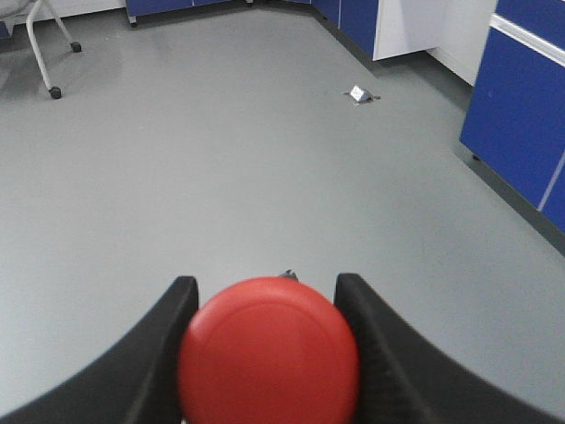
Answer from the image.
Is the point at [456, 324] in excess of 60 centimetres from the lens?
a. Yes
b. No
a. Yes

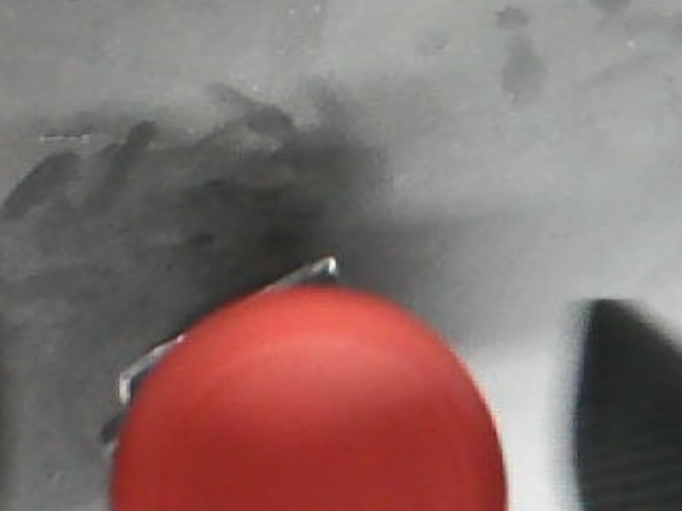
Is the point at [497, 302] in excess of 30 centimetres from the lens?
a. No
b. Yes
a. No

